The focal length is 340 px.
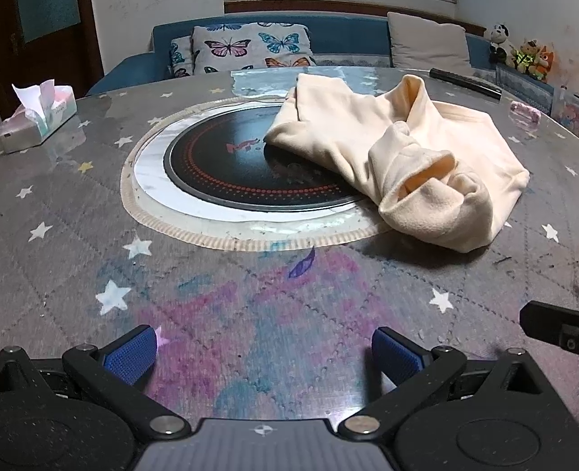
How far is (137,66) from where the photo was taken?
129.0cm

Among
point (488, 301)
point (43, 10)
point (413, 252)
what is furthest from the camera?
point (43, 10)

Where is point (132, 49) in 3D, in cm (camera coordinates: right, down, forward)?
(-90.5, -112.2, 160.8)

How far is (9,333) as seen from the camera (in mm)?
149

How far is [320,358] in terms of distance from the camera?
0.506 ft

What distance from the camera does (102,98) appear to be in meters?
0.50

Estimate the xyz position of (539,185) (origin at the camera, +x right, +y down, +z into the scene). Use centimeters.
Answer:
(27.8, -5.7, 29.1)

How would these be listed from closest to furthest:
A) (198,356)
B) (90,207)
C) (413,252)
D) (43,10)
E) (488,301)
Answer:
(198,356), (488,301), (413,252), (90,207), (43,10)

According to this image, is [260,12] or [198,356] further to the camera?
[260,12]

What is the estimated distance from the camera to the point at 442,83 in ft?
1.91

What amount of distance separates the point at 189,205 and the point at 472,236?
0.20 meters

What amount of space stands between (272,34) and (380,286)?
5.353ft

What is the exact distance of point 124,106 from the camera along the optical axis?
1.482 ft

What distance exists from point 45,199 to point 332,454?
32.9 cm

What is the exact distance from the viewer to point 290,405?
0.14m

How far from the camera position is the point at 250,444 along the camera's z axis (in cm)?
5.2

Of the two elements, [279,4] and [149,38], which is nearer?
[149,38]

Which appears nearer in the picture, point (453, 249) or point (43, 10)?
point (453, 249)

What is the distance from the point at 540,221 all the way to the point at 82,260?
0.38 meters

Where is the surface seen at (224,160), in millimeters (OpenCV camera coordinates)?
(-61, -71, 308)

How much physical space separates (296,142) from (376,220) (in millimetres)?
112

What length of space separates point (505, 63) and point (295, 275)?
101.52 inches

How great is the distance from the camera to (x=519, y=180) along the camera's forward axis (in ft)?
0.82
